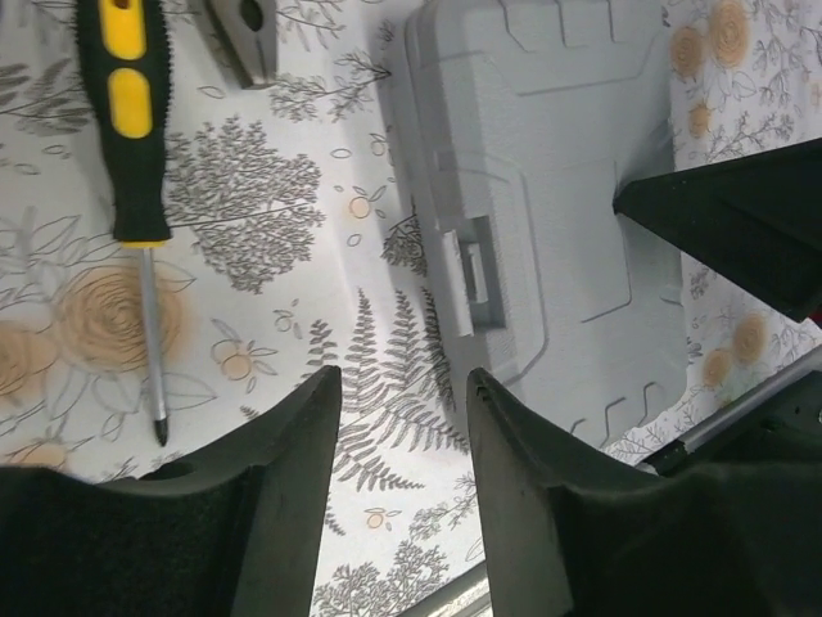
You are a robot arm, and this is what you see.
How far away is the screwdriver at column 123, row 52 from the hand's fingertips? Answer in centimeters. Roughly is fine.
approx. 12 cm
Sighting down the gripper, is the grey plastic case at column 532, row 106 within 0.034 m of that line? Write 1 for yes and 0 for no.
0
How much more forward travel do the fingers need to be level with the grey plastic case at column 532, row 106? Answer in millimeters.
approx. 93 mm
